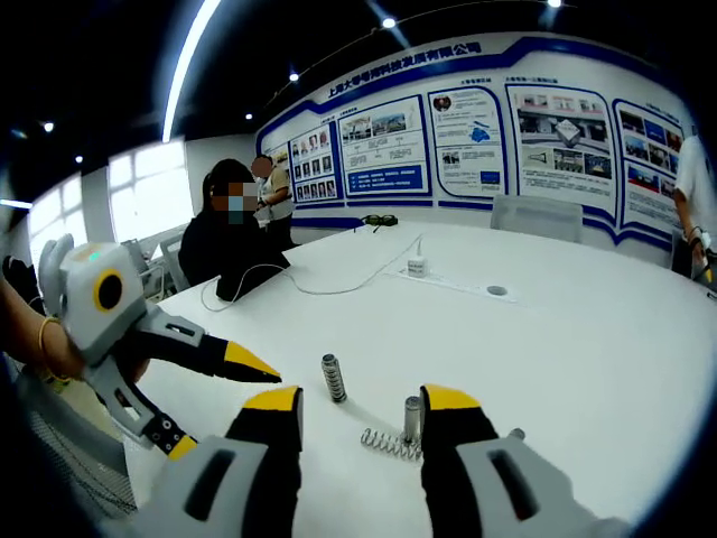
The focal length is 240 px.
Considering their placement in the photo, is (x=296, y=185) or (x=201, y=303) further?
(x=296, y=185)

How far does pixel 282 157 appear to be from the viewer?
3464 mm

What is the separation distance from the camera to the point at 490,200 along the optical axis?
5.842 ft

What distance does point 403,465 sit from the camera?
0.140m

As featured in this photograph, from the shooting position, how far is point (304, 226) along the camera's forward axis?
12.377ft

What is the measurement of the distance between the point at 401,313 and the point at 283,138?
13.087 feet

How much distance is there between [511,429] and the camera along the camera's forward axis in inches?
5.74

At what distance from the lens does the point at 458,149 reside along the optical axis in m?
1.774

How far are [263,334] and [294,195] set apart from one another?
3.723m

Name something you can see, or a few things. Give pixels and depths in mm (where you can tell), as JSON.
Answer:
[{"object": "seated person", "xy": [230, 240]}, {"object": "loose spring", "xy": [389, 444], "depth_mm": 162}, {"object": "bare pin", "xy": [412, 418], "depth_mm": 143}]

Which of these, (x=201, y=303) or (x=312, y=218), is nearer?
(x=201, y=303)

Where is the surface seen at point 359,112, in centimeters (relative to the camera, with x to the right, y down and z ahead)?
(-4.1, -191.4, 226.1)

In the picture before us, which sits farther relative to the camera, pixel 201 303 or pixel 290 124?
pixel 290 124

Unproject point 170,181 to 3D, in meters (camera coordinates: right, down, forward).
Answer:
(-3.477, -1.744, 2.943)

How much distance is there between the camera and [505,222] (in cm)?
86.8

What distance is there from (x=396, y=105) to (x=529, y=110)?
4.392ft

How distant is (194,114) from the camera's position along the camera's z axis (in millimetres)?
2530

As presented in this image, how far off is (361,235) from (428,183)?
1.573m
